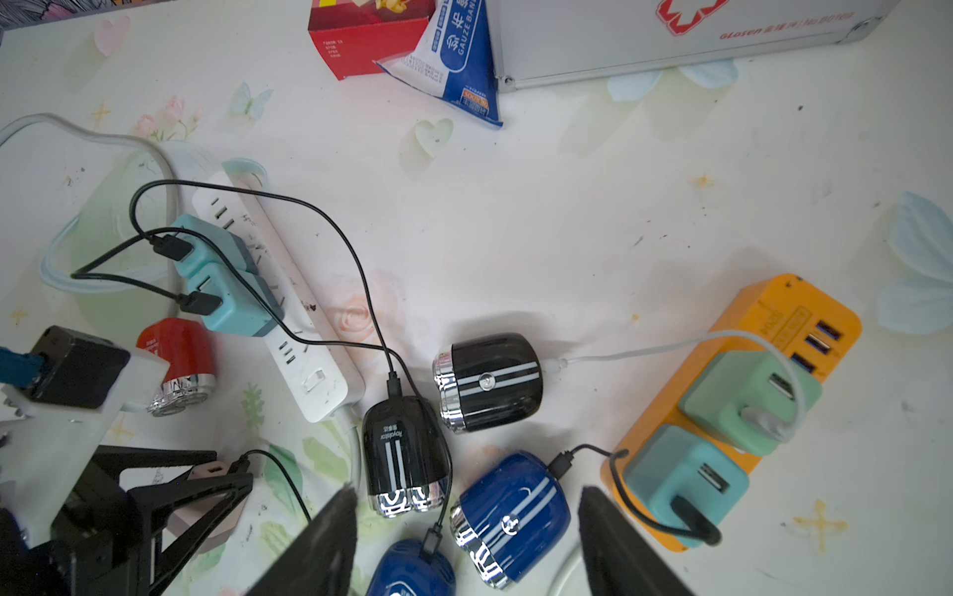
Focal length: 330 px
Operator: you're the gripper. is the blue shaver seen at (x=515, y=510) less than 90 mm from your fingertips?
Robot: Nope.
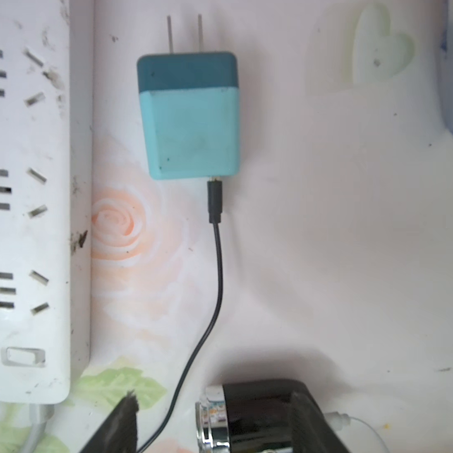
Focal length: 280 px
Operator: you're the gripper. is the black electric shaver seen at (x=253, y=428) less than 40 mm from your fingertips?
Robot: Nope.
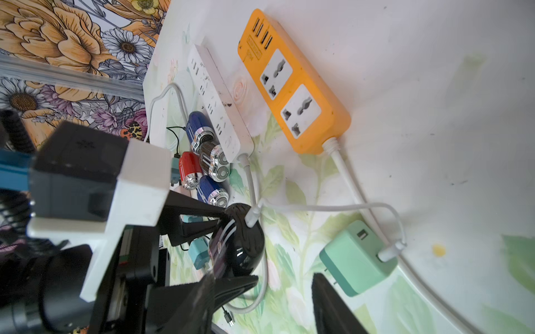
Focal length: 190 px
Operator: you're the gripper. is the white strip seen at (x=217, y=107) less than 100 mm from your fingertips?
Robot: Nope.
